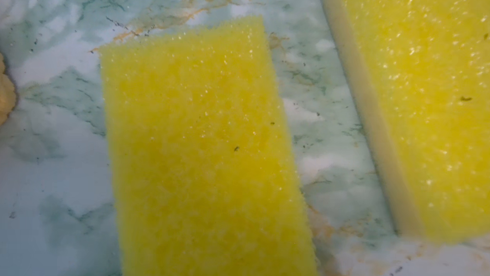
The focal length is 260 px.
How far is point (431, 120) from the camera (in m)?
0.098
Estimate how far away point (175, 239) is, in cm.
9.3
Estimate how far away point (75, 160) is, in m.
0.120
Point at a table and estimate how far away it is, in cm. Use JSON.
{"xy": [8, 266], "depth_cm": 11.2}
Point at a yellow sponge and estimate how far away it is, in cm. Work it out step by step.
Position in the image: (208, 194)
Edge pixels: (117, 211), (298, 175)
Size in pixels = sqrt((298 - 117)^2 + (211 - 175)^2) = 185 px
Real size: about 6.8 cm
Distance = focal length * real size / size in pixels = 260 * 6.8 / 185 = 9.6 cm
